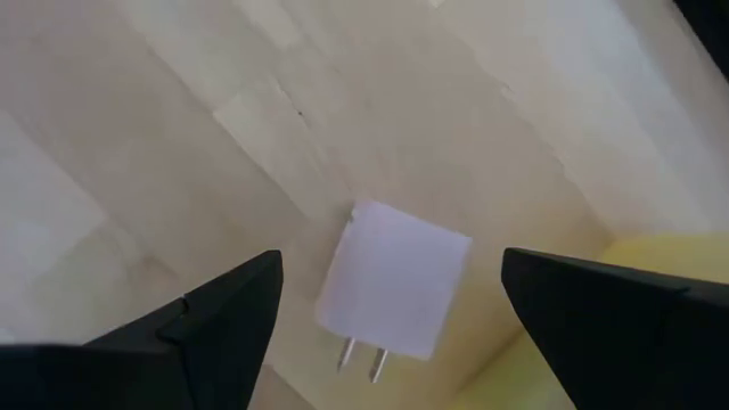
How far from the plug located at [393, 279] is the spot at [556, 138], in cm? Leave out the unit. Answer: 9.4
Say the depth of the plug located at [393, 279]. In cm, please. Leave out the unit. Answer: 14.6
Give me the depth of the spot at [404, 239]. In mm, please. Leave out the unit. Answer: 146
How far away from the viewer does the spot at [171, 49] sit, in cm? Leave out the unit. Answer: 12.8
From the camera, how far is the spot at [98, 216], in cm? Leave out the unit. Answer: 12.4
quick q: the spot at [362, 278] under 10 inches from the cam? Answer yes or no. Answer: yes
